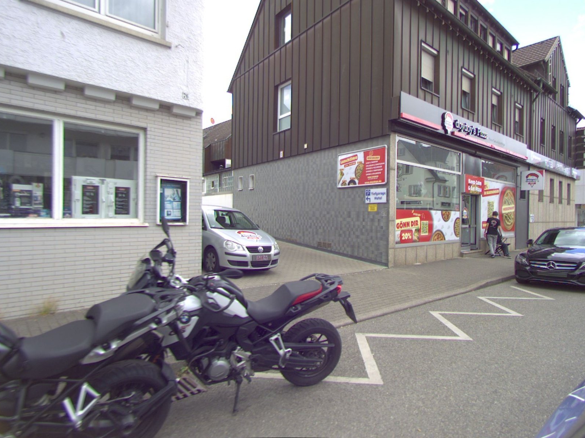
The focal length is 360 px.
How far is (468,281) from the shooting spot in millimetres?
8630

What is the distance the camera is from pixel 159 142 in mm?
5873

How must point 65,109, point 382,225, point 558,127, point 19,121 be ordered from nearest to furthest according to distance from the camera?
point 65,109, point 19,121, point 382,225, point 558,127

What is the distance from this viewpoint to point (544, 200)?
781 inches

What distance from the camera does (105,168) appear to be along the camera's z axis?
8.65 metres

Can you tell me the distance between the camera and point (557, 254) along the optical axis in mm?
8419

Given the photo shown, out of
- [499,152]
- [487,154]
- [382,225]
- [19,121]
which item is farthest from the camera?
[499,152]

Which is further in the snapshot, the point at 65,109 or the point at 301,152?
the point at 301,152

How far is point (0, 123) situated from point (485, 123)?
15.3 metres

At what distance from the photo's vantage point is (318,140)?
498 inches

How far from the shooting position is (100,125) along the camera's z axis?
5.39 meters

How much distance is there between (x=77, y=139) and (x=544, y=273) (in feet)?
36.8

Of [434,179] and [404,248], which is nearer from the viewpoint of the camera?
[404,248]

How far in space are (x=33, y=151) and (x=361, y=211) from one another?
849cm

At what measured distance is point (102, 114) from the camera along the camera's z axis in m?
5.29

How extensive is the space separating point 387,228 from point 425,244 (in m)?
2.00

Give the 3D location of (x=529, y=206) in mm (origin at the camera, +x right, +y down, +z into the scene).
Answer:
(11783, -623, 18155)

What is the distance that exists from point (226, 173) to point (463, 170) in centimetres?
1181

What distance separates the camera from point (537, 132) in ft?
61.5

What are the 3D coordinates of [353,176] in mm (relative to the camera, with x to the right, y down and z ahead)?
(1894, -1275, 11391)

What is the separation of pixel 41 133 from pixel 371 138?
8.36 meters

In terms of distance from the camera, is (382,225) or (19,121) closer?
(19,121)

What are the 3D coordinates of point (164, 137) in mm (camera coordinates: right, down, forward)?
(-2103, -1284, 5913)
